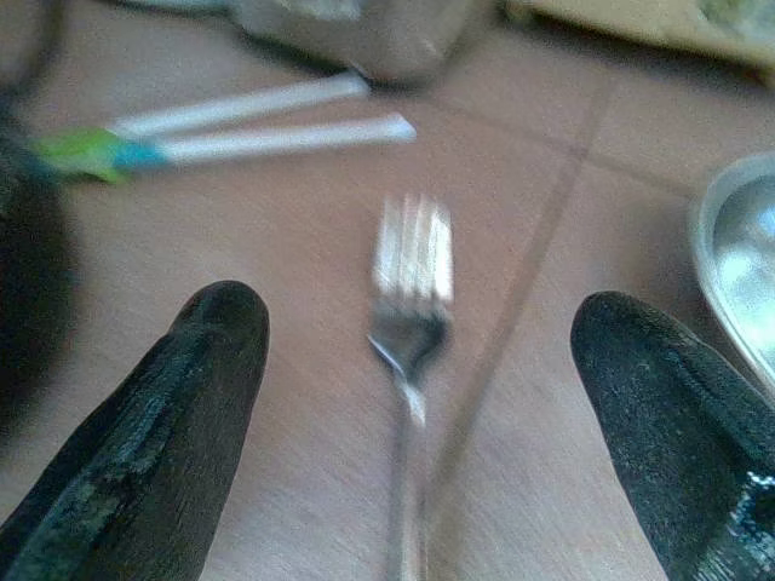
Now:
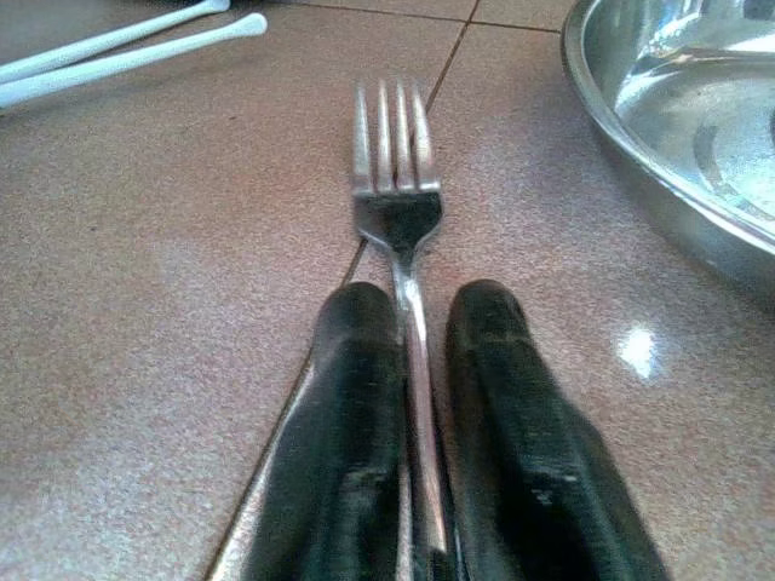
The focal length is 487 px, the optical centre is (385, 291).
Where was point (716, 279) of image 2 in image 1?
out of view
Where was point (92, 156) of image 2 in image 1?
[246, 226]
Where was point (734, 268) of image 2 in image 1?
out of view
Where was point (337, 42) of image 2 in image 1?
[465, 153]
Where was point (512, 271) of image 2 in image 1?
hidden
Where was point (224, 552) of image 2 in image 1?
out of view
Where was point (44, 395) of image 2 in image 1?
hidden
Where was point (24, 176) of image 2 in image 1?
[186, 233]
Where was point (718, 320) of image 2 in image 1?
out of view
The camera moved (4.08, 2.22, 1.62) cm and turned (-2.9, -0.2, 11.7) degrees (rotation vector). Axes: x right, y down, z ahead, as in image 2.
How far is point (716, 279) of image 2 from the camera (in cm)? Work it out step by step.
Same point in image 1: out of view, so can't triangulate
Estimated depth ~ 11.3 cm
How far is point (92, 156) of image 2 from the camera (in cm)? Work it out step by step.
Same point in image 1: (246, 226)
Lens distortion: small
Without the rotation = (246, 226) rotated by (2.9, 0.2, -11.7) degrees = (234, 231)
Shift in x = 234 - 92 = 142 px
Pixels from centre = 234 - 385 = -151 px
Depth = (focal length * move right - pixels from centre * move ahead) / shift = (487 * 4.08 - (-151) * 1.62) / 142 = (1986.96 - (-244.62)) / 142 = 2231.58 / 142 = 15.7 cm
